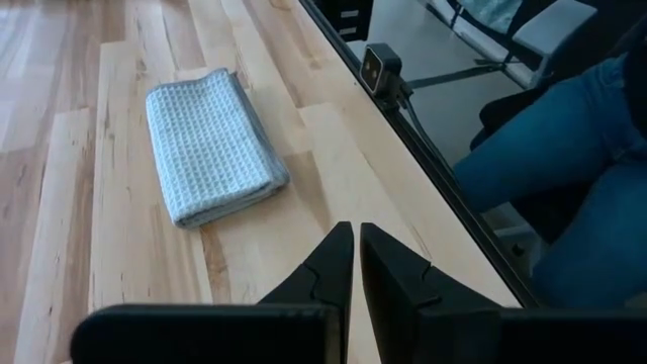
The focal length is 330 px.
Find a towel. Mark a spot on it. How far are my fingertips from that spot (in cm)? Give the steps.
Where the fingertips would meet: pixel (356, 243), depth ≈ 11.0 cm
Towel: pixel (220, 167), depth ≈ 30.5 cm
Ahead = object depth − fingertip depth = 30.5 − 11.0 = 19.5 cm
Right of the fingertips ≈ -10.8 cm
Down from the fingertips ≈ -3.6 cm
Total distance = √(ahead² + right² + down²) = √(19.5² + (-10.8)² + (-3.6)²) = 22.6 cm
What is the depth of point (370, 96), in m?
0.42
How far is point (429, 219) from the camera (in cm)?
30.8
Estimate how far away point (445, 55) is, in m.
2.06
